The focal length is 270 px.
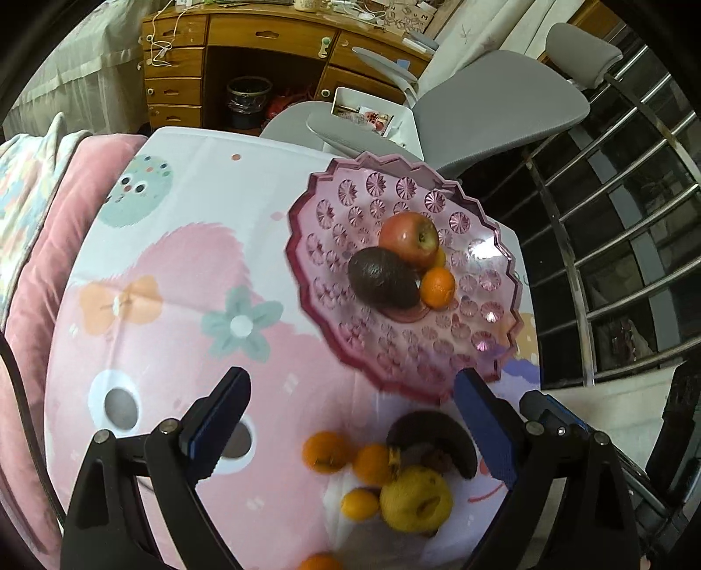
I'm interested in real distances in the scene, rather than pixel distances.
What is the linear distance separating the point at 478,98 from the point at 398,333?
1.917 feet

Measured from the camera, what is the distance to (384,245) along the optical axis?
0.897ft

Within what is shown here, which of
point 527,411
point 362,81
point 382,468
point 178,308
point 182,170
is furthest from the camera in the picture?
point 362,81

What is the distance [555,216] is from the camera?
46.6cm

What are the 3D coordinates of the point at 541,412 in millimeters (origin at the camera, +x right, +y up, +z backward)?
(120, -72, -126)

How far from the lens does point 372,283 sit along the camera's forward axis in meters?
0.241

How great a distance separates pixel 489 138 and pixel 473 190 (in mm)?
441

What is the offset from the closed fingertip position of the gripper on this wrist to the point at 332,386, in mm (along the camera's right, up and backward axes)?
(-16, -49, -114)

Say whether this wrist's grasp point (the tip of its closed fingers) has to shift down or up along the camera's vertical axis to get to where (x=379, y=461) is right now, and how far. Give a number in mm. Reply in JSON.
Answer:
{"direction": "down", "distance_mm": 103}

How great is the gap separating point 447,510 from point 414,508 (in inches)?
1.39

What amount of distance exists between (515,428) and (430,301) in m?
0.224

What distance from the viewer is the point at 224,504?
0.170 m

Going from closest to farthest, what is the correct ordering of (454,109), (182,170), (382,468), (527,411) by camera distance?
(527,411)
(382,468)
(182,170)
(454,109)

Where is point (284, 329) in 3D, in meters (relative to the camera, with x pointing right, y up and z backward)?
(-0.061, -0.029, -0.249)

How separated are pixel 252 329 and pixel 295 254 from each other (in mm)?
88

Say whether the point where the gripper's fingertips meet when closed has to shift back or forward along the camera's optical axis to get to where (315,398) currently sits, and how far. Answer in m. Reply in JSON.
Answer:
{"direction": "forward", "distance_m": 0.105}

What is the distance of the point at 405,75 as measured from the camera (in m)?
0.622

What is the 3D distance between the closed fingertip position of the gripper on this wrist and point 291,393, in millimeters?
124

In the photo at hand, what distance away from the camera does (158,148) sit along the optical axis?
262 mm

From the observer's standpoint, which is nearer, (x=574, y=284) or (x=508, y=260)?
(x=508, y=260)

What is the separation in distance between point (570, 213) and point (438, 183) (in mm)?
398

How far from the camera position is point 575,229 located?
0.419 metres

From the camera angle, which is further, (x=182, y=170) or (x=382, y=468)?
(x=182, y=170)

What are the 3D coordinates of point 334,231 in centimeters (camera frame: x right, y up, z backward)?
(-1.5, 6.7, -26.7)

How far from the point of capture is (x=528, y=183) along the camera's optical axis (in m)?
0.555

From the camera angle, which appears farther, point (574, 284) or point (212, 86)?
point (212, 86)

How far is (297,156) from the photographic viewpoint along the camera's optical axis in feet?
1.084
